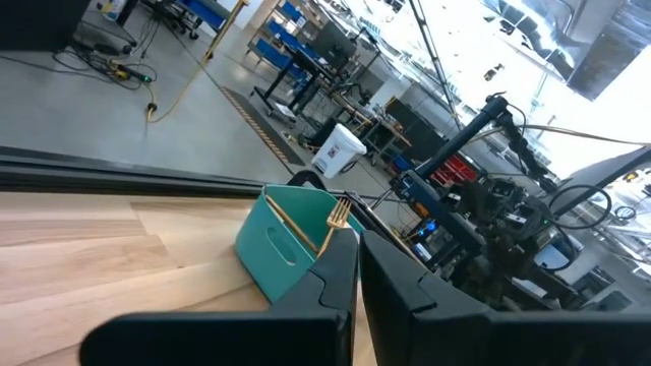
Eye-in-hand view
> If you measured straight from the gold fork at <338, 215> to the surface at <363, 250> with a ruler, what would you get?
0.43 m
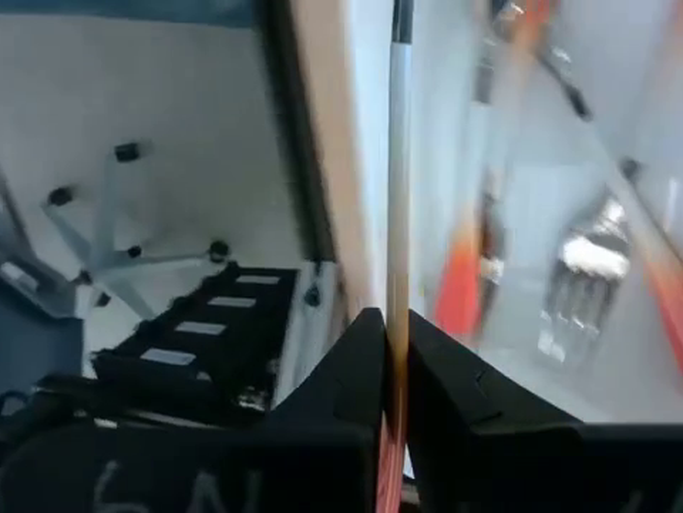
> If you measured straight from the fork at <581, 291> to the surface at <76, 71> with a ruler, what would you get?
1.45 m
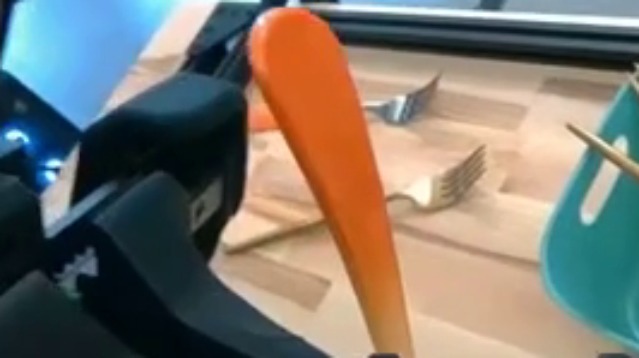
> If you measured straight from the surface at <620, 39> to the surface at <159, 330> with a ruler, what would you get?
0.40 m
